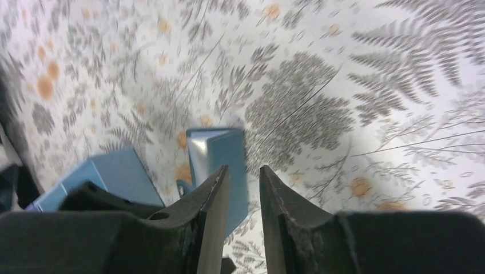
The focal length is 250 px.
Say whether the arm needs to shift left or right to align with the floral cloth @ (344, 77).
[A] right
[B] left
A
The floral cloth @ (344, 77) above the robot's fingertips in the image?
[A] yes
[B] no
A
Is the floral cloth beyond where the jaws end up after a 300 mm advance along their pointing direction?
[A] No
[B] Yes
A
